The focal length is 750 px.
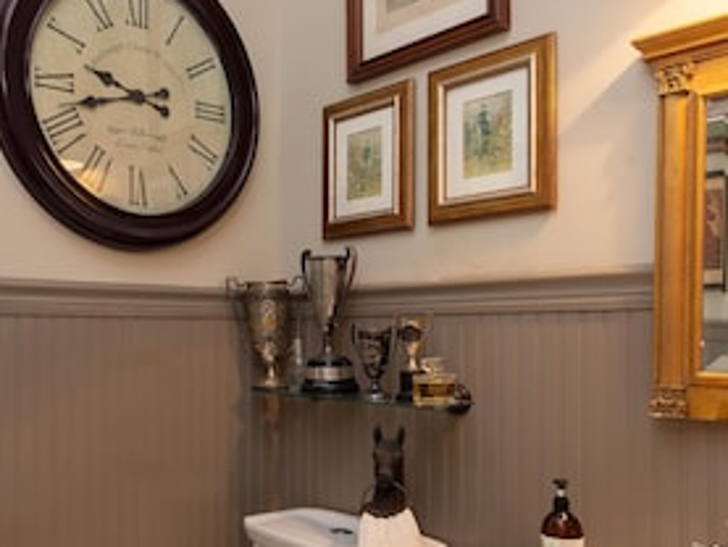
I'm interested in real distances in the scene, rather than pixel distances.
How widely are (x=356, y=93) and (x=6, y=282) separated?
3.28 feet

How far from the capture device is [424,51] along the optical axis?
6.10 ft

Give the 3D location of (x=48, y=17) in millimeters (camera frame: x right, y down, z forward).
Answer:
(-722, -582, 1674)

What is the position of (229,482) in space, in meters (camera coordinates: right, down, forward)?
(-0.37, 0.57, 1.97)

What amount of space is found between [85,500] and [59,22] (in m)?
1.12

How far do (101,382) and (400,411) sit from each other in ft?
2.38

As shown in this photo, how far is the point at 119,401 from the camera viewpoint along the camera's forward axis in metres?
1.75

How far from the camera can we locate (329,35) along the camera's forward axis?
210 centimetres

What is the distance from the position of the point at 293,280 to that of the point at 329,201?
0.24 m

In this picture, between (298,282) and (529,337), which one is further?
(298,282)

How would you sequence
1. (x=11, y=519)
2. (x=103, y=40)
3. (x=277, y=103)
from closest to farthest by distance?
(x=11, y=519) < (x=103, y=40) < (x=277, y=103)

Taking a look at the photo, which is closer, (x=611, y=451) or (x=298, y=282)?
(x=611, y=451)

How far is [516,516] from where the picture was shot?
1.63m

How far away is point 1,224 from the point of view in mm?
1563

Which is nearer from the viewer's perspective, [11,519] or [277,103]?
[11,519]

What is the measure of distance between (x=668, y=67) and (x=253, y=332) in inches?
42.5

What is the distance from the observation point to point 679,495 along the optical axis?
146 centimetres

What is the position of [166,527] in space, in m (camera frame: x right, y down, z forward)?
(-0.50, 0.65, 1.81)

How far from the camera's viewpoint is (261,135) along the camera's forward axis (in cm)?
215

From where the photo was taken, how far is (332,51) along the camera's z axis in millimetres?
2094

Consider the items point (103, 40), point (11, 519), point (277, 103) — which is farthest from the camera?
point (277, 103)

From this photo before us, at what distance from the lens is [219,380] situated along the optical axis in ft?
6.46

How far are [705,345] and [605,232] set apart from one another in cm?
28
